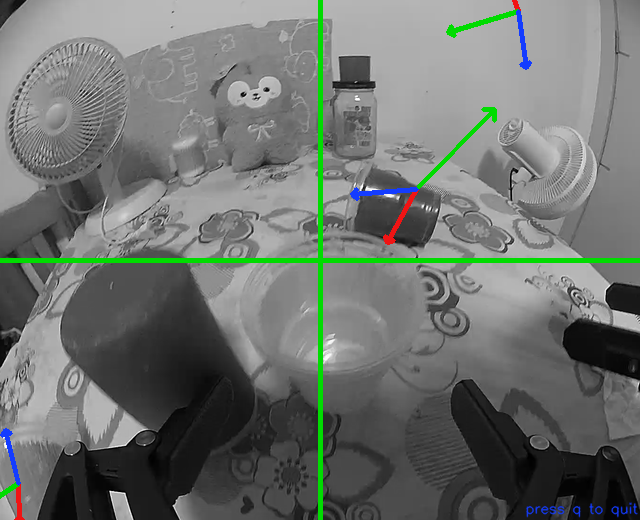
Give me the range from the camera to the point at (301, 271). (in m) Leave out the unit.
0.144
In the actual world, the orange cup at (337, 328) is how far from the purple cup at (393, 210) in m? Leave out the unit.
0.136
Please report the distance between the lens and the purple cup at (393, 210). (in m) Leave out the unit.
0.243
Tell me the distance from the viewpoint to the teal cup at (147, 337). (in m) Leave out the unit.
0.080
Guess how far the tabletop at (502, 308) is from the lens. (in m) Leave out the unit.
0.197
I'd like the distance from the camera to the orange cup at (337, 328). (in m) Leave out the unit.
0.146
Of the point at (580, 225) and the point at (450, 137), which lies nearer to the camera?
point at (450, 137)
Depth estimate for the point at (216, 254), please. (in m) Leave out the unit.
0.283
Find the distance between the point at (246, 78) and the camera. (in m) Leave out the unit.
0.422
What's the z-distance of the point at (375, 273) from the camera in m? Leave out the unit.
0.141
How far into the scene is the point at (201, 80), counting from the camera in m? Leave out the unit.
0.441
